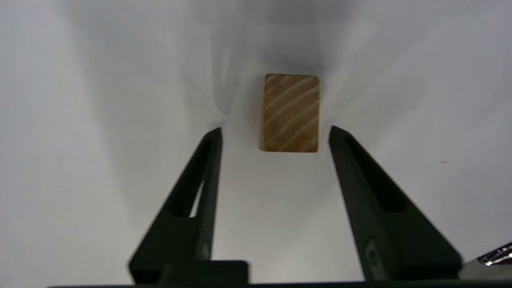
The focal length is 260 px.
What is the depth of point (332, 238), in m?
0.244
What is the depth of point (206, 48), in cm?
10.6
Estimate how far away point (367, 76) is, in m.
0.118
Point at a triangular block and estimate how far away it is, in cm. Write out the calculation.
Pixel: (291, 113)
Edge pixels: (288, 152), (291, 75)
Apparent span = √((291 - 288)² + (152 - 75)²) = 77 px
True span ≈ 3.4 cm
Depth = focal length · true span / apparent span = 260 · 3.4 / 77 = 11.5 cm
